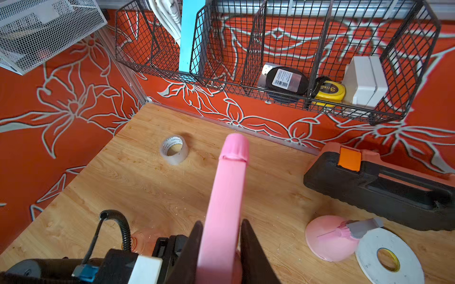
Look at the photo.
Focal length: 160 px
which way does the pink bottle seen at (327, 241) move in the image to get to the all-pink spray nozzle seen at (228, 187), up or down? up
Does the grey-topped nozzle seen at (364, 227) have to move farther from or closer to the camera to get to the all-pink spray nozzle seen at (228, 187)? closer
Relative to the all-pink spray nozzle seen at (228, 187), is the pink bottle seen at (327, 241) farther from or closer to the camera? farther
Judging by the photo, is the grey-topped nozzle seen at (364, 227) more to the left or more to the right than the all-pink spray nozzle seen at (228, 187)? right
Which horizontal direction in the frame should the gripper slide to line up with the pink bottle seen at (327, 241)? right
